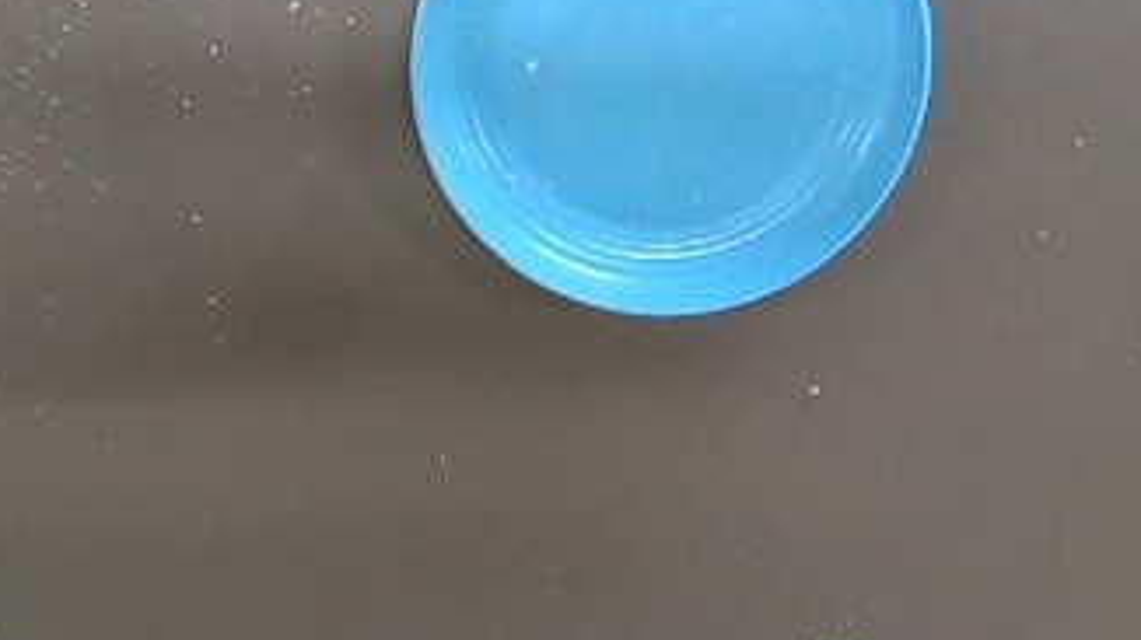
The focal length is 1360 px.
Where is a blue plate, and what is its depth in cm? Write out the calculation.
Position in the image: (673, 33)
Edges: (411, 59), (929, 59)
Apparent size = 929 − 411 = 518 px
Real size ≈ 19.7 cm
Depth = focal length × real size ÷ apparent size = 1360 × 19.7 ÷ 518 = 51.7 cm
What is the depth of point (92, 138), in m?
0.543
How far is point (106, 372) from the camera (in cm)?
56.9
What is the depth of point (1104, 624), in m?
0.608
